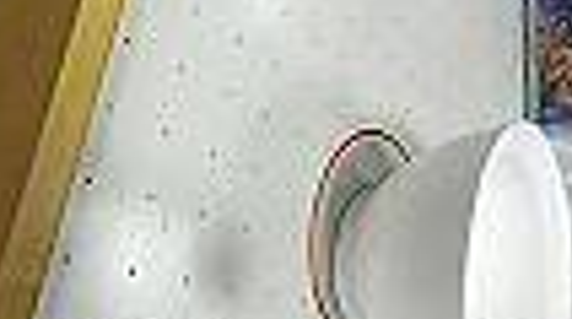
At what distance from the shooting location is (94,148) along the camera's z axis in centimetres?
15.8

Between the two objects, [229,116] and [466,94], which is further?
[466,94]

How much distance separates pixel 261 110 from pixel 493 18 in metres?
0.32

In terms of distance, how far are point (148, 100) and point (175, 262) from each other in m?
0.06

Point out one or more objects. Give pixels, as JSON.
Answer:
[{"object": "white bowl", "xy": [477, 246]}]

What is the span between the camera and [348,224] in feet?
0.87

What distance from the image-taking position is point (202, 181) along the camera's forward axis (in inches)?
7.68

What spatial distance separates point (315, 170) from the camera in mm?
252

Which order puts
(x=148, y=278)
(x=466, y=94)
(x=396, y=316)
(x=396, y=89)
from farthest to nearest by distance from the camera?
1. (x=466, y=94)
2. (x=396, y=89)
3. (x=396, y=316)
4. (x=148, y=278)

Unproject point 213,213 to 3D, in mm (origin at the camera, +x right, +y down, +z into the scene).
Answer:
(-30, 22, 200)

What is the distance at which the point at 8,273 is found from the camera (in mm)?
121

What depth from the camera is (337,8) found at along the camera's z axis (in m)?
0.27

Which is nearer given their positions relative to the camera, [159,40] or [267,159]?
[159,40]

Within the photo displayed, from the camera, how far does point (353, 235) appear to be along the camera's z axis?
25.9cm

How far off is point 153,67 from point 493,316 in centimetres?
25.1

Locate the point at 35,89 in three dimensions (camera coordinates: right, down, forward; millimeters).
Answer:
(-77, -22, 142)

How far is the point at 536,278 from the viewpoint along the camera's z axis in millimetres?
309

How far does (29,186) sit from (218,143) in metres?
0.09
